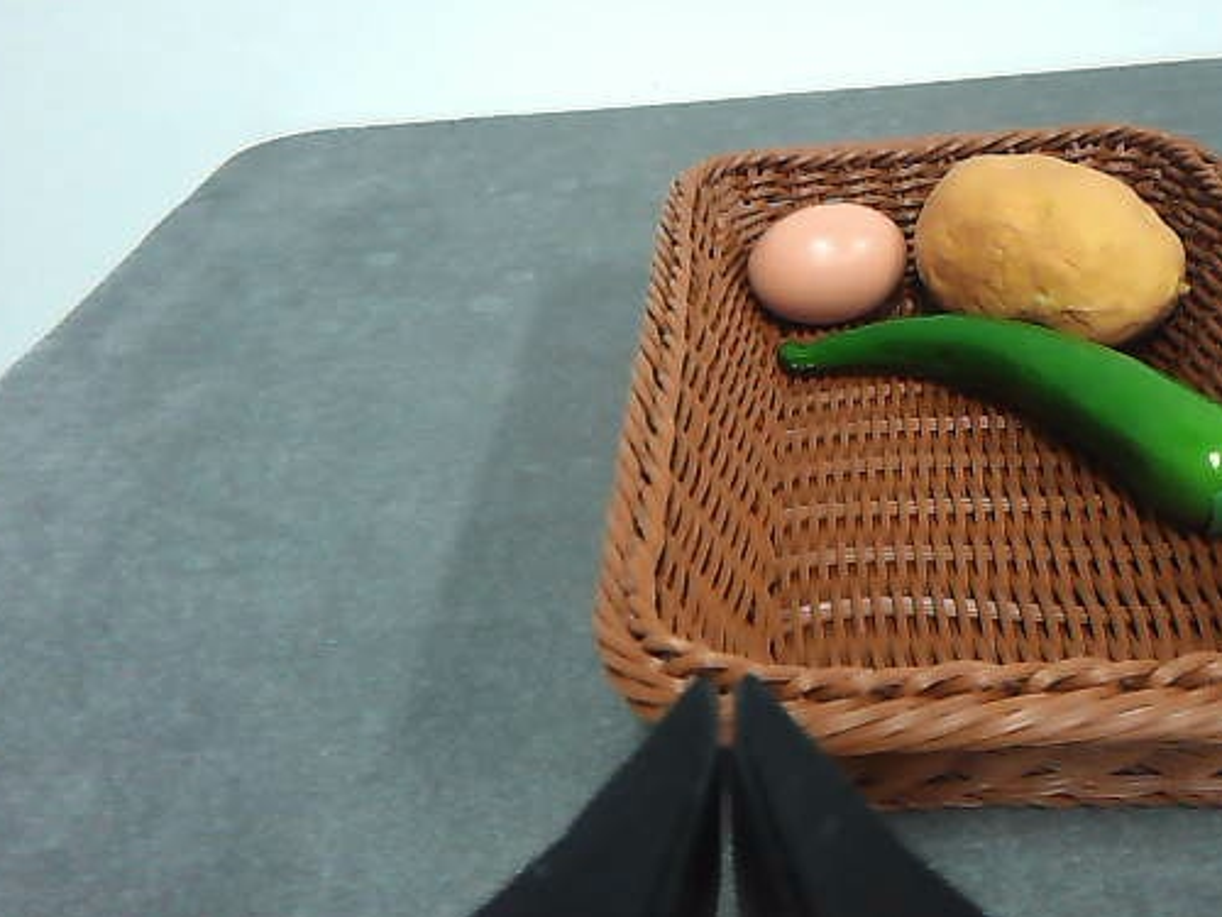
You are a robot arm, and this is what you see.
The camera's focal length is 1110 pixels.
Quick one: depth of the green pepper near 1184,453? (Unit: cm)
Maybe 29.1 cm.
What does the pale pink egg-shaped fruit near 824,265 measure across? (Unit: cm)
About 5.6 cm across.
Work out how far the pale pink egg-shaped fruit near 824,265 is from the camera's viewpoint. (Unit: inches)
Roughly 15.4 in from the viewpoint.
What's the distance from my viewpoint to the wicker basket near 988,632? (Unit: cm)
Its depth is about 28.0 cm.
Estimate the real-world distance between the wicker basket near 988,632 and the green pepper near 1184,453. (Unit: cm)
Close to 7.0 cm.
